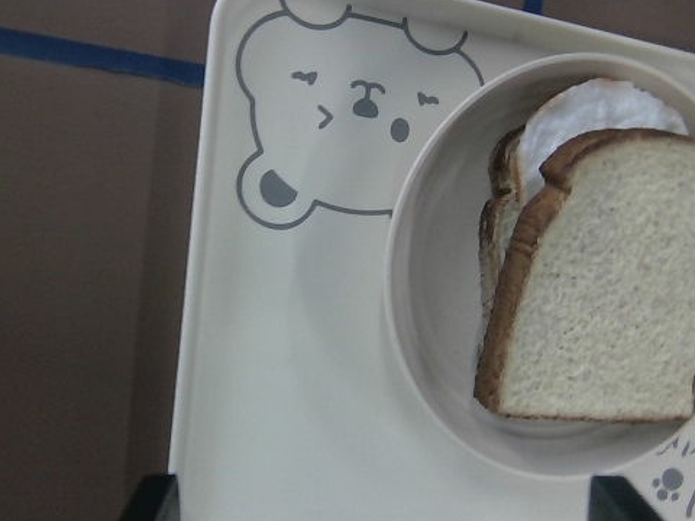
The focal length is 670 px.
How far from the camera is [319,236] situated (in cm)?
29.7

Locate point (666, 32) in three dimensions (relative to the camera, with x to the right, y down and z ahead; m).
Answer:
(0.160, -0.114, 0.339)

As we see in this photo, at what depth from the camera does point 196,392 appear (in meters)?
0.288

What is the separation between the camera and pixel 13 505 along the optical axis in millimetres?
274

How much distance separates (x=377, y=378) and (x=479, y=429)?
57mm

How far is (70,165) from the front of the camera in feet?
0.866

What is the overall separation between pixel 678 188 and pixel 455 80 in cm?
10.6

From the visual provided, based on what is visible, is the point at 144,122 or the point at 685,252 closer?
the point at 144,122

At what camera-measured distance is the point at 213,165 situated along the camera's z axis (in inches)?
10.97

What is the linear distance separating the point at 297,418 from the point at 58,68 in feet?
0.585

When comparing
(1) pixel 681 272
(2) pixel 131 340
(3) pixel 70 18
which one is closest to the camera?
(3) pixel 70 18

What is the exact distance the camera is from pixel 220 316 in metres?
0.288

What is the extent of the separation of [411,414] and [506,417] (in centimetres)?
4.7

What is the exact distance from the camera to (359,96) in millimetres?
294

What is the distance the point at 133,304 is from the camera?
27.8 cm

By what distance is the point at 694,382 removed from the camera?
32.3 cm

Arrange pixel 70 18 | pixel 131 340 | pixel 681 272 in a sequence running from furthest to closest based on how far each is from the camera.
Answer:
pixel 681 272 → pixel 131 340 → pixel 70 18

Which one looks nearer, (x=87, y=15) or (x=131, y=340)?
(x=87, y=15)

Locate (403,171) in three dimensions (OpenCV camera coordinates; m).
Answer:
(0.025, -0.041, 0.305)

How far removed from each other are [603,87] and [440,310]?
12.2 cm

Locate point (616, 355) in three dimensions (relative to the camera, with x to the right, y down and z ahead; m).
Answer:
(0.121, 0.043, 0.308)

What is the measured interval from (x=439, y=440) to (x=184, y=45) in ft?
0.705
